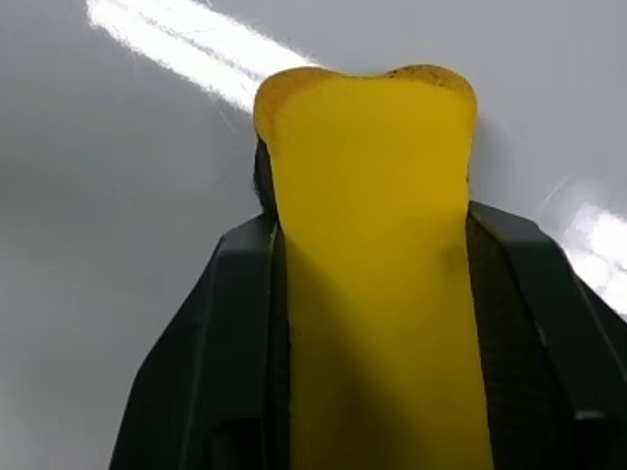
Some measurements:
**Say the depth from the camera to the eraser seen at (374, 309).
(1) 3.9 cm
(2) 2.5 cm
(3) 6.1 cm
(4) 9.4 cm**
(4) 9.4 cm

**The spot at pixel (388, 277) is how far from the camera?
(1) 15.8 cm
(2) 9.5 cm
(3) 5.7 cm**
(2) 9.5 cm

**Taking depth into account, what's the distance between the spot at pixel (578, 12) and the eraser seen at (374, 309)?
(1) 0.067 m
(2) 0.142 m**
(1) 0.067 m

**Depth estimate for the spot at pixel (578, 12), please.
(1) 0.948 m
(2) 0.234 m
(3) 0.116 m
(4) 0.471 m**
(3) 0.116 m

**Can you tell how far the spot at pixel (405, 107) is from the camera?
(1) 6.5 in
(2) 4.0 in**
(2) 4.0 in

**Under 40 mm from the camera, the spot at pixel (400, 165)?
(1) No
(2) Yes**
(1) No

